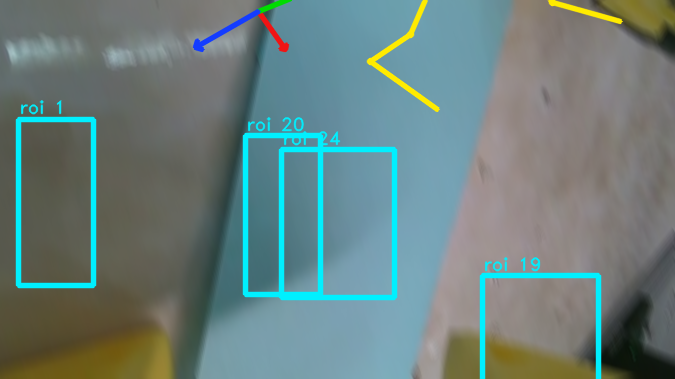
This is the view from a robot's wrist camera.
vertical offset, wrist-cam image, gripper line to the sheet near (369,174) 2.1 cm up
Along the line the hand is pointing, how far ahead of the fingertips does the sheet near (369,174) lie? 4.5 cm
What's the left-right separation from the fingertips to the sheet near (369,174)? 1.7 cm right
